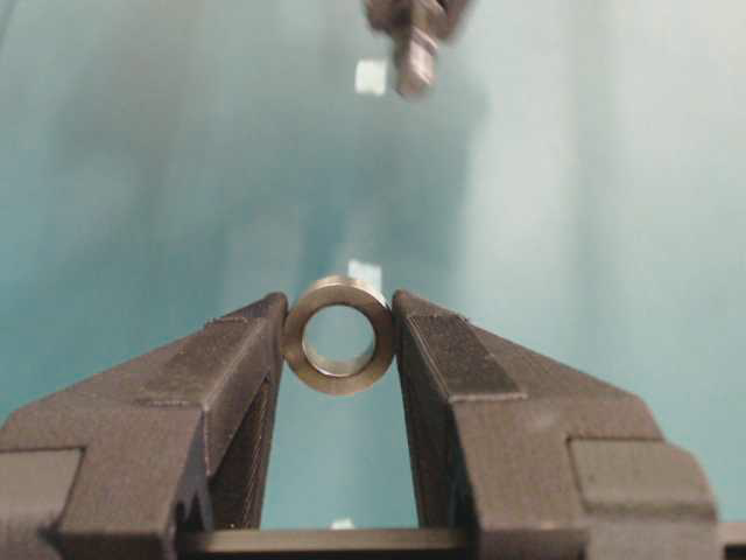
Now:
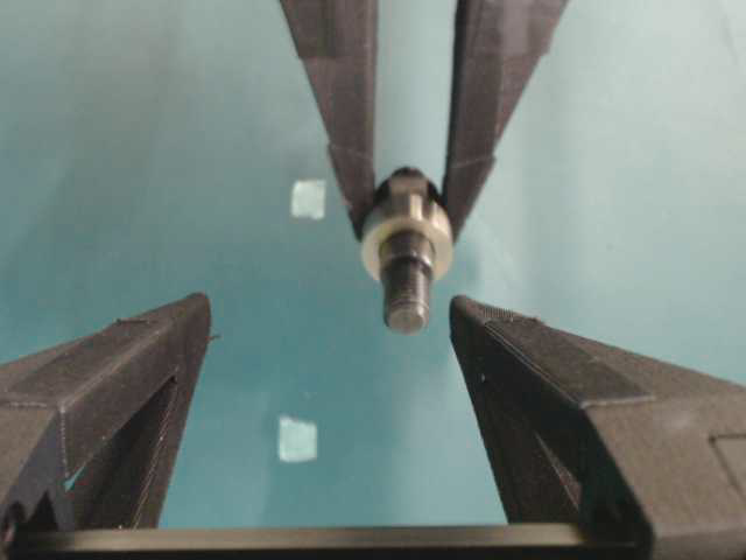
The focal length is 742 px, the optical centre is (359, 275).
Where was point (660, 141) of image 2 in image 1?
[698, 42]
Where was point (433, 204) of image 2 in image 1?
moved
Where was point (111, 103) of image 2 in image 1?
out of view
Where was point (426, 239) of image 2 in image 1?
moved
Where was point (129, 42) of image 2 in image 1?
out of view
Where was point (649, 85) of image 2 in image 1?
out of view
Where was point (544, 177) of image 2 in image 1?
[591, 69]
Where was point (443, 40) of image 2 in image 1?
out of view
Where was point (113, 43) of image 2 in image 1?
out of view
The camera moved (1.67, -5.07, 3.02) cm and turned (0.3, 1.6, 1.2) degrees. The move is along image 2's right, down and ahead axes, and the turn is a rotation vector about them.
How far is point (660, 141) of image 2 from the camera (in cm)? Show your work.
Same point in image 1: (698, 42)
Lens distortion: small
Corrected for the turn = (698, 42) rotated by (-0.3, -1.6, -1.2) degrees = (668, 42)
Shift in y = 42 - 141 = -99 px
Pixels from centre = 42 - 275 = -233 px
Depth = (focal length * move down - pixels from centre * move ahead) / shift = (742 * (-5.07) - (-233) * 3.02) / (-99) = (-3761.94 - (-703.66)) / (-99) = -3058.28 / (-99) = 30.9 cm
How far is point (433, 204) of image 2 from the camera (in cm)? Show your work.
Same point in image 1: it moved, so can't triangulate
Depth by eye: about 18.7 cm
